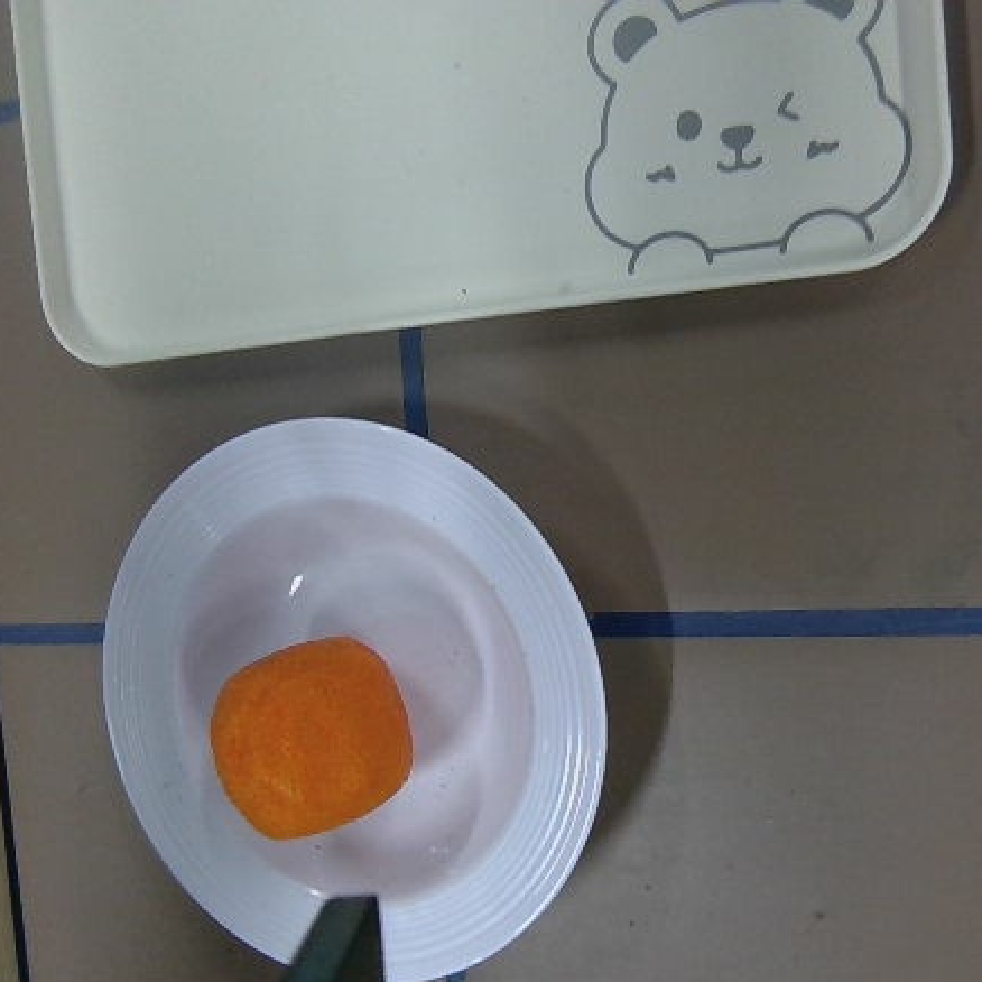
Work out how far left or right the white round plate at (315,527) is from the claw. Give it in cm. 13.4 cm left.
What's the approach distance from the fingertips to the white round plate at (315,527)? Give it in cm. Around 26.0 cm to go.
